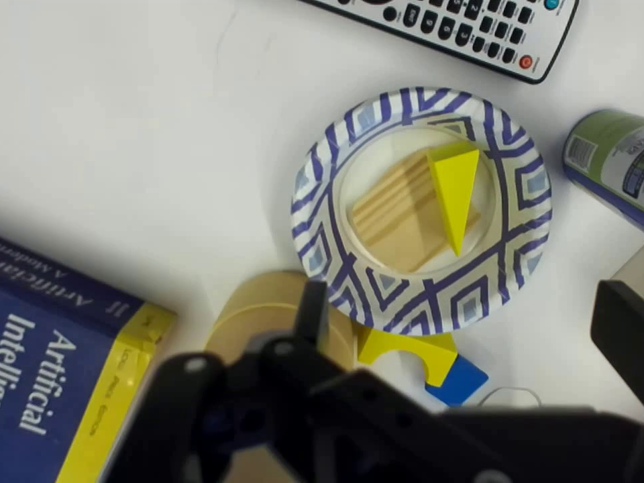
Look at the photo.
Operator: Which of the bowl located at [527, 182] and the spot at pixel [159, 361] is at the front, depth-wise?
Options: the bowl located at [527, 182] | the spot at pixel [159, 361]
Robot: the bowl located at [527, 182]
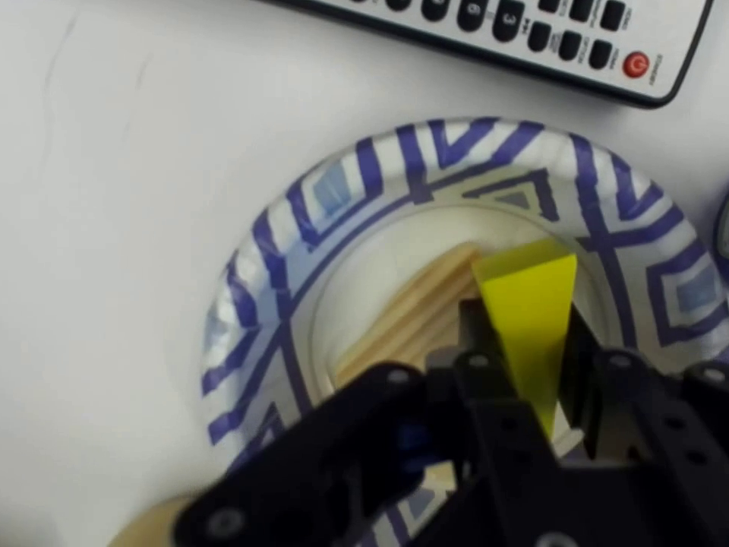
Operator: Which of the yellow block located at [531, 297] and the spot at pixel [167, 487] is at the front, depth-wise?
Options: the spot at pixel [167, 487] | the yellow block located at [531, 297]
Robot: the yellow block located at [531, 297]
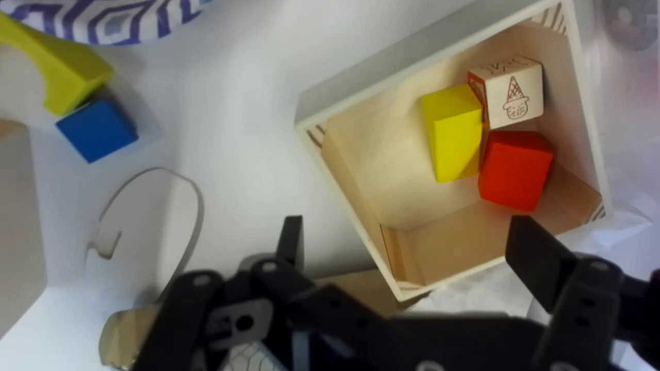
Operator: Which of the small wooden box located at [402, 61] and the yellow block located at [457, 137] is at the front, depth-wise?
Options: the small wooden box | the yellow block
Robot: the small wooden box
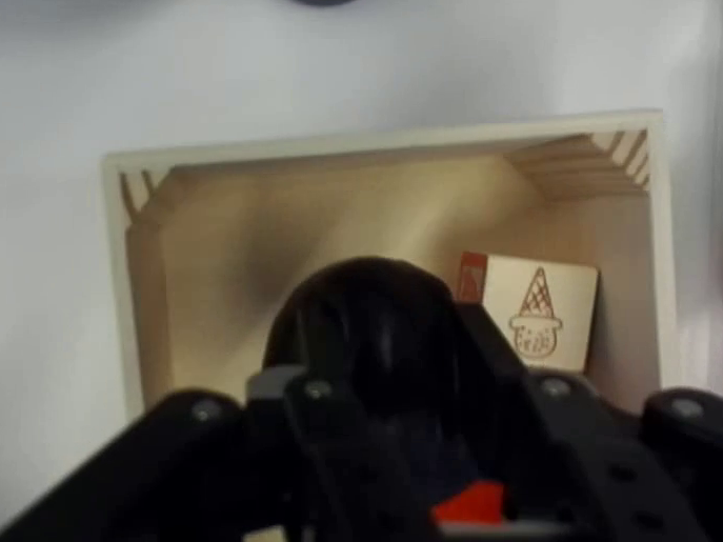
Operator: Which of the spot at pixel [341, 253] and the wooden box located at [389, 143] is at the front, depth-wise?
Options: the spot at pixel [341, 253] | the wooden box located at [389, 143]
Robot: the wooden box located at [389, 143]
